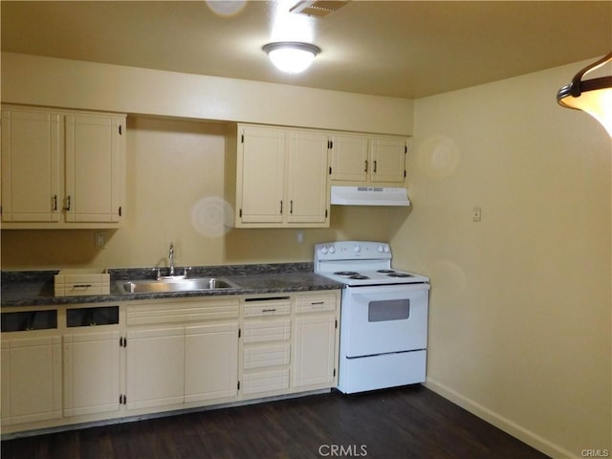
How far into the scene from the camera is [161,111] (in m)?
3.70

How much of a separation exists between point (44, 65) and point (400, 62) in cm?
225

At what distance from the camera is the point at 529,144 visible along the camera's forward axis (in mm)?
3432

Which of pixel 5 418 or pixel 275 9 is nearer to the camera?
pixel 275 9

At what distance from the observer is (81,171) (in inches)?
140

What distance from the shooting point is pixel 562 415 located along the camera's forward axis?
10.5ft

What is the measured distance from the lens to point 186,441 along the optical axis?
3307mm

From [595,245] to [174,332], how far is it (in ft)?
8.74

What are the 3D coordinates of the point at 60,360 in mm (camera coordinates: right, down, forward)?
(-1523, 816, 3277)

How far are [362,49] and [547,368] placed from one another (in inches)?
88.7

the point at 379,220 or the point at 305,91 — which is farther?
the point at 379,220

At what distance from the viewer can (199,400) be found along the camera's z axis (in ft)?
12.0

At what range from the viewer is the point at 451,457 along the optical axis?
10.6 ft

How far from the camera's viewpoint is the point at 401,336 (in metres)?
4.23

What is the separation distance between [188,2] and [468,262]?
106 inches

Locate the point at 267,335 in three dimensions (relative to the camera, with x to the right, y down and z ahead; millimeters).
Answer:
(-283, 773, 3863)

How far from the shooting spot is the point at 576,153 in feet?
10.3

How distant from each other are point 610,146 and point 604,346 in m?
1.12

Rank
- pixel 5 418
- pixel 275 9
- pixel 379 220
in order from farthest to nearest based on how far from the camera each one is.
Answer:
pixel 379 220, pixel 5 418, pixel 275 9

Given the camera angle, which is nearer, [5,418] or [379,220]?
[5,418]

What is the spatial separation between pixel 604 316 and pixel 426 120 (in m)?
2.10

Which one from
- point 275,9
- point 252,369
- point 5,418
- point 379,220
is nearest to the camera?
point 275,9

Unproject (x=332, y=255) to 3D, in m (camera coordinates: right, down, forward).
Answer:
(0.23, 0.23, 4.62)
